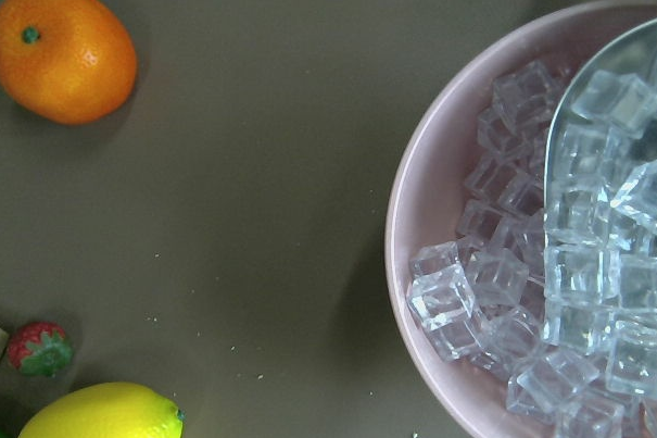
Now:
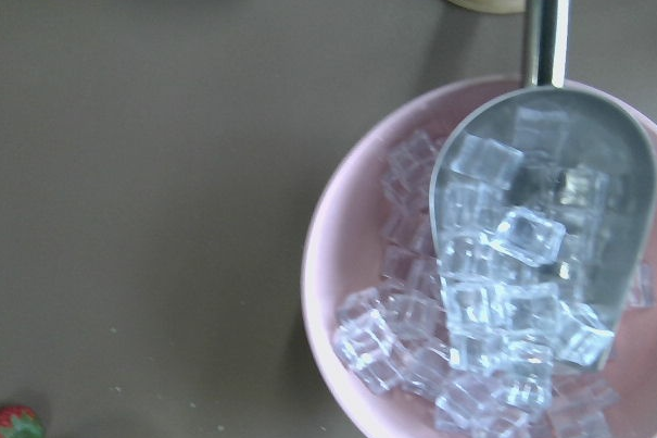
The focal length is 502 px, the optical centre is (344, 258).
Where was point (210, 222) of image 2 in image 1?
[272, 153]
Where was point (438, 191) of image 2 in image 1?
[556, 132]
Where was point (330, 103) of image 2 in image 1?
[422, 33]
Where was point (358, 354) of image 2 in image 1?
[432, 313]
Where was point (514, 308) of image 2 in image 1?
[628, 280]
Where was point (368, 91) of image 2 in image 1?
[467, 24]
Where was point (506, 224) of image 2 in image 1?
[633, 181]
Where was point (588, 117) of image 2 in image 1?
out of view
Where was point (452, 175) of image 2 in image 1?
[572, 117]
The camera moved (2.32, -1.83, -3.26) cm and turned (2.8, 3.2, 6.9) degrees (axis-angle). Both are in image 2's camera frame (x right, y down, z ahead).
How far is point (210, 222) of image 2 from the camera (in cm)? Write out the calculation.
Same point in image 1: (272, 153)
Lens distortion: small
With the camera's turn undone = (272, 153) rotated by (-2.8, -3.2, -6.9) degrees = (233, 188)
Disparity in y = 188 - 222 = -34 px
Pixels from centre = 188 - 258 = -70 px
Depth = (focal length * move down - pixels from centre * move ahead) / disparity = (502 * (-1.83) - (-70) * (-3.26)) / (-34) = (-918.66 - 228.2) / (-34) = -1146.86 / (-34) = 33.7 cm
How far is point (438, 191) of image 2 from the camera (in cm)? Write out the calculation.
Same point in image 1: (556, 132)
Lens distortion: small
With the camera's turn undone = (556, 132) rotated by (-2.8, -3.2, -6.9) degrees = (507, 138)
Disparity in x = 507 - 438 = 69 px
Pixels from centre = 507 - 344 = 163 px
Depth = (focal length * move right - pixels from centre * move ahead) / disparity = (502 * 2.32 - 163 * (-3.26)) / 69 = (1164.64 - (-531.38)) / 69 = 1696.02 / 69 = 24.6 cm
